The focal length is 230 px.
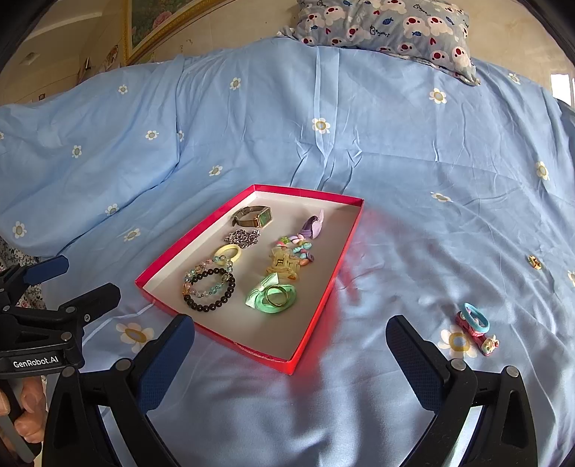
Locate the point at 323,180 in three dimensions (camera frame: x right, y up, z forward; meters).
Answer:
(0.080, 0.118, 0.499)

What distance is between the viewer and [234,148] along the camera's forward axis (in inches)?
25.02

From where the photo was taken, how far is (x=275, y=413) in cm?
12.6

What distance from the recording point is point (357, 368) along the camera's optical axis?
0.150m

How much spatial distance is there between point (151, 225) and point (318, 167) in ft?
1.335

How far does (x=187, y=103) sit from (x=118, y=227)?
537mm

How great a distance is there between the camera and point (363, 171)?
1.584 ft

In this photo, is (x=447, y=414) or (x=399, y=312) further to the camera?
(x=399, y=312)

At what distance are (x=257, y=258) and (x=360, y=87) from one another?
502mm

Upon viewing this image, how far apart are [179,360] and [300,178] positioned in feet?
1.573

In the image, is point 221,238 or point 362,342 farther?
point 221,238

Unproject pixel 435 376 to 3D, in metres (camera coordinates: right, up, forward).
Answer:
(0.050, -0.047, 0.054)

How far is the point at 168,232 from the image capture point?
1.311 ft

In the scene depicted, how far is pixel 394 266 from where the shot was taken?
258mm

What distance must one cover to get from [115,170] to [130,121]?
224 mm

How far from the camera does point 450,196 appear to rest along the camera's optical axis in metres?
0.368

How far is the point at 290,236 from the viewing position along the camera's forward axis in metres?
0.329

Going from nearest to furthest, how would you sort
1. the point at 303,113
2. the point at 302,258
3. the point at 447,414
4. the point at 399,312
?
the point at 447,414 < the point at 399,312 < the point at 302,258 < the point at 303,113

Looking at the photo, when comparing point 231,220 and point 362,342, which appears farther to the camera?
point 231,220

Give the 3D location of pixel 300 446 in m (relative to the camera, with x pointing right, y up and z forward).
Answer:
(0.009, -0.138, 0.101)

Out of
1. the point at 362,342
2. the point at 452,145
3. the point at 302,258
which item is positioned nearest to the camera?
the point at 362,342

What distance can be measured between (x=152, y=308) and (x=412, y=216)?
389 millimetres

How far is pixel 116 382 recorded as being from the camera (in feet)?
0.150
